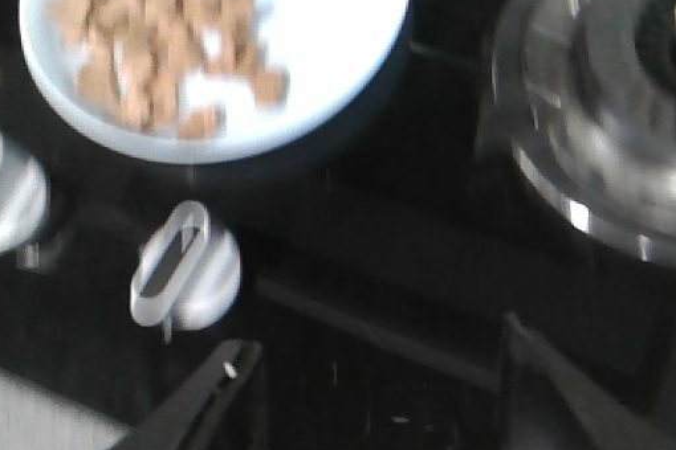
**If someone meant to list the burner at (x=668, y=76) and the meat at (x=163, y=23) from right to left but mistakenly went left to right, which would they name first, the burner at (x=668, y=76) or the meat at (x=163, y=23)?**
the meat

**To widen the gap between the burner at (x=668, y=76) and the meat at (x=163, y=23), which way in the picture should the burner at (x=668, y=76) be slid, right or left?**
right

